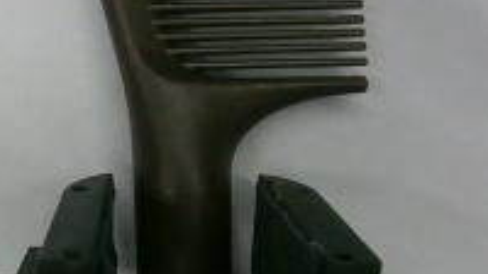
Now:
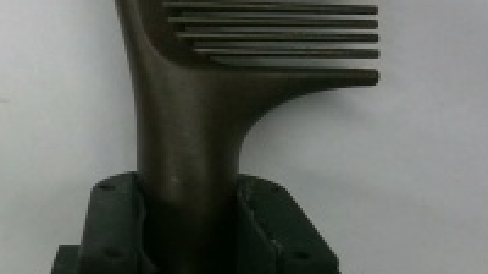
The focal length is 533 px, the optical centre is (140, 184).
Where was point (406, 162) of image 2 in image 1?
[396, 168]
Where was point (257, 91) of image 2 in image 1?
[248, 104]
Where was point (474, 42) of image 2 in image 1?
[461, 46]
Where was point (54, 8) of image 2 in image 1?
[36, 21]
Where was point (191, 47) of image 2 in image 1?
[181, 62]
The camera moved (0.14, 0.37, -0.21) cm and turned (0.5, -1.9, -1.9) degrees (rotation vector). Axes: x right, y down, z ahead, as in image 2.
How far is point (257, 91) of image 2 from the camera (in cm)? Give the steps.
Match in image 1: (248, 104)
Lens distortion: small
Corrected for the turn = (248, 104) rotated by (-0.5, 1.9, 1.9) degrees = (269, 112)
Shift in y = 112 - 91 = 21 px
Pixels from centre = 112 - 184 = -72 px
Depth = (focal length · move down - pixels from centre · move ahead) / shift = (533 · 0.37 - (-72) · (-0.21)) / 21 = (197.21 - 15.12) / 21 = 182.09 / 21 = 8.7 cm
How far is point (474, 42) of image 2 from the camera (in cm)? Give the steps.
Match in image 1: (461, 46)
Lens distortion: small
Corrected for the turn = (461, 46) rotated by (-0.5, 1.9, 1.9) degrees = (489, 59)
Shift in y = 59 - 42 = 17 px
Pixels from centre = 59 - 184 = -125 px
Depth = (focal length · move down - pixels from centre · move ahead) / shift = (533 · 0.37 - (-125) · (-0.21)) / 17 = (197.21 - 26.25) / 17 = 170.96 / 17 = 10.1 cm
